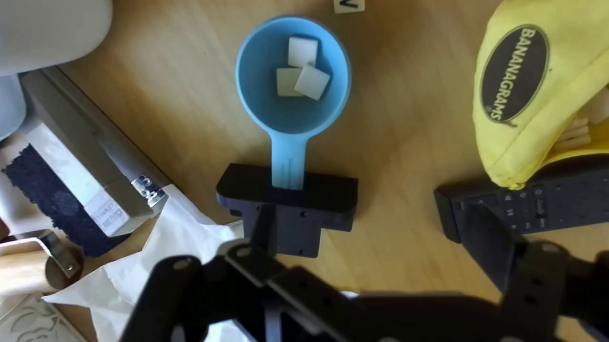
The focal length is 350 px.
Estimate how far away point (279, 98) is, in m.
0.237
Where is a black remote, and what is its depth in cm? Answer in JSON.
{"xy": [561, 201], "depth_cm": 22.4}
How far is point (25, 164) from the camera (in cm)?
28.4
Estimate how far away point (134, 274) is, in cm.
32.8
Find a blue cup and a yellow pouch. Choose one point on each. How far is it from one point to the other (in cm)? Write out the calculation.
Blue cup: pixel (292, 118), depth ~ 22.5 cm
Yellow pouch: pixel (542, 70), depth ~ 18.5 cm
Gap across the image ~ 13.5 cm
Depth gap = 22.5 - 18.5 = 4.0 cm
Distance = sqrt(gap across the image**2 + depth gap**2) = sqrt(13.5**2 + 4.0**2) = 14.1 cm
